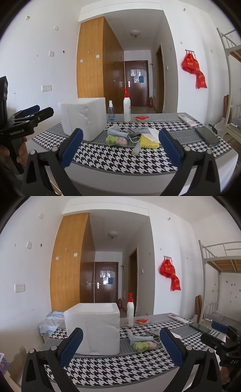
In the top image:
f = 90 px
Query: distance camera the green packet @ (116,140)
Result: 31.1 centimeters
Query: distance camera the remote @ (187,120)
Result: 43.4 centimeters
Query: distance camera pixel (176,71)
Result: 123.2 centimeters
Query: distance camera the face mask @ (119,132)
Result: 34.6 centimeters
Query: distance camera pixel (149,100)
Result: 394.8 centimeters
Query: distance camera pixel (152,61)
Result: 342.9 centimeters
